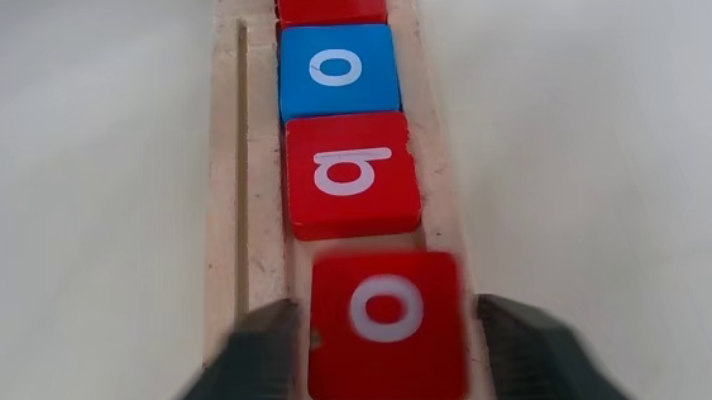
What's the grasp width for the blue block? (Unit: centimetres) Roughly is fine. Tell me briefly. The blue block is roughly 3 cm across.
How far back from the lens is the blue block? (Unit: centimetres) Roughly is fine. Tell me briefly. Along the camera's viewing axis, the blue block is 12 cm out.
